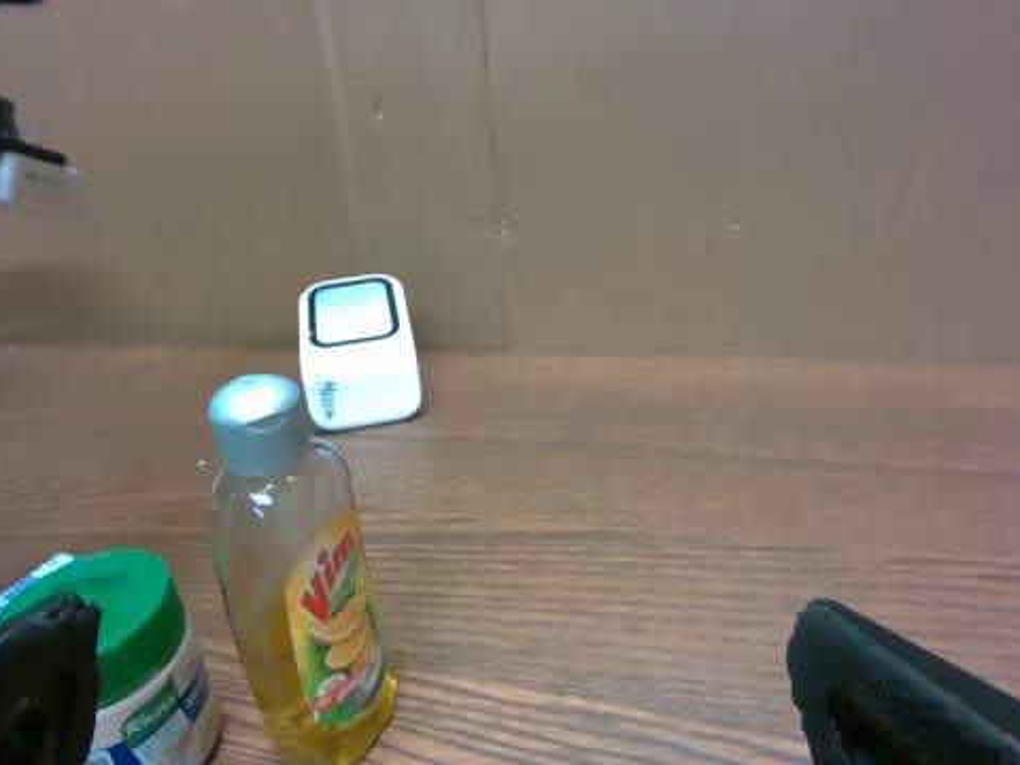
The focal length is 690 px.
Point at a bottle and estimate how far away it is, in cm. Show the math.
Position in the image: (298, 574)
Edge pixels: (221, 587), (364, 555)
Span in the image = sqrt((364 - 221)^2 + (587 - 555)^2) = 147 px
Real span: about 5.2 cm
Depth = focal length * real span / span in the image = 690 * 5.2 / 147 = 24.4 cm
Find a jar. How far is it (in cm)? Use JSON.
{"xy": [128, 659], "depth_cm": 24.8}
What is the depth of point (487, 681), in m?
0.315
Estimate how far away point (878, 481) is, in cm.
41.7
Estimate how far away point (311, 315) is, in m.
0.571
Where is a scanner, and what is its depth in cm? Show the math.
Position in the image: (358, 351)
Edge pixels: (300, 361), (415, 342)
Span in the image = sqrt((415 - 300)^2 + (361 - 342)^2) = 117 px
Real span: about 9.0 cm
Depth = focal length * real span / span in the image = 690 * 9.0 / 117 = 53.1 cm
